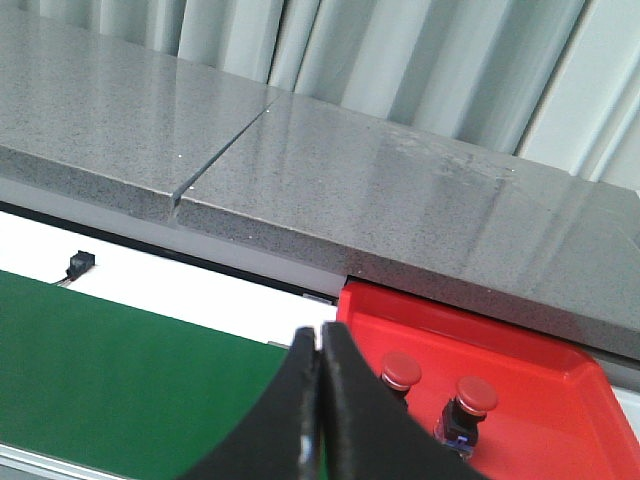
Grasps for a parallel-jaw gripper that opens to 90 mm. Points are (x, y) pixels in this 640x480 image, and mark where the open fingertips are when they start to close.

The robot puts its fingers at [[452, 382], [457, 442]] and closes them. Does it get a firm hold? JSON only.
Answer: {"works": true}

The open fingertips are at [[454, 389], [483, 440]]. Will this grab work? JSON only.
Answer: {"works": true}

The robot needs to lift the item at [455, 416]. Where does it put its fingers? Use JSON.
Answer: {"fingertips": [[436, 395], [497, 433]]}

